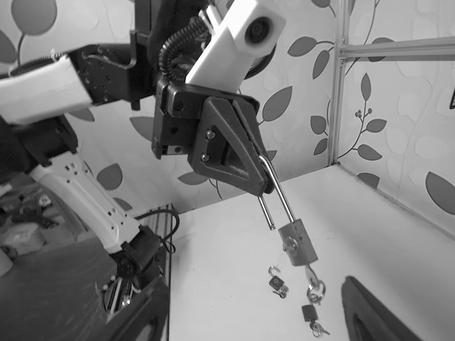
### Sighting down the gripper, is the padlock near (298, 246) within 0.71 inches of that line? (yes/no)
No.

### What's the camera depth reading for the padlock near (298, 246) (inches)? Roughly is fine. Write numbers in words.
Five inches.

